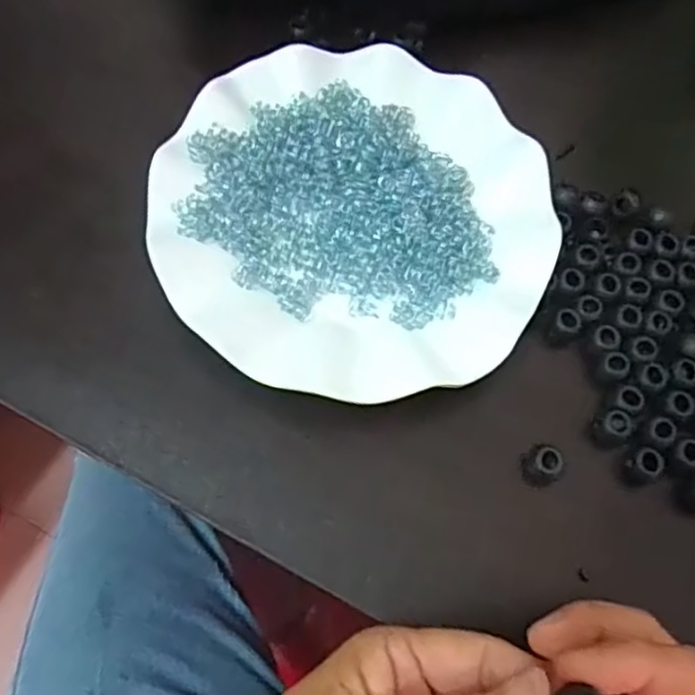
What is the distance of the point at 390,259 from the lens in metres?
0.31

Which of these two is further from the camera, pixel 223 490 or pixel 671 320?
pixel 671 320

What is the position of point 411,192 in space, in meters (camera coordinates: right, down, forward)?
(0.031, -0.075, 0.321)

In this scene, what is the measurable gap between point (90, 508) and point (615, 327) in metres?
0.40

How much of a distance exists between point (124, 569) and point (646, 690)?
0.38 meters

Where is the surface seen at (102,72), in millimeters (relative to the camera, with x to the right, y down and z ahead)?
(-125, -141, 341)

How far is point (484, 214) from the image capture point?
32.4 centimetres

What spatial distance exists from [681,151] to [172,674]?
43.8 cm

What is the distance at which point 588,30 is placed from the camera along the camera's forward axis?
386 millimetres

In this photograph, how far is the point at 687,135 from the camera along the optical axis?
37.4cm

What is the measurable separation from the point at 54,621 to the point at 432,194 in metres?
0.38

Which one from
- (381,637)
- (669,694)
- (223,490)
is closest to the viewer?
(669,694)

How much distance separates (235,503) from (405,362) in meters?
0.09

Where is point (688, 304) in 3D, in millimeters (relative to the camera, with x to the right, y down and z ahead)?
(162, -20, 317)

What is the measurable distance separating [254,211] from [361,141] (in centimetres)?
6.4

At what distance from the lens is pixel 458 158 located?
13.17 inches

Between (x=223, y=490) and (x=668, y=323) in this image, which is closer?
(x=223, y=490)

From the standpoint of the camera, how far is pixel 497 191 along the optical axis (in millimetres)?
327

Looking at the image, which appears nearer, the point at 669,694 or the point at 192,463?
the point at 669,694

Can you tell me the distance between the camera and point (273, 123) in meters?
0.33

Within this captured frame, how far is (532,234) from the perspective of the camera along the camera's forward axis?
31.5 centimetres

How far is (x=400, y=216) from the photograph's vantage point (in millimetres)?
316

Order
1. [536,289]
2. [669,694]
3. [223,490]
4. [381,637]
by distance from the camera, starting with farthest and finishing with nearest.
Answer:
1. [536,289]
2. [223,490]
3. [381,637]
4. [669,694]
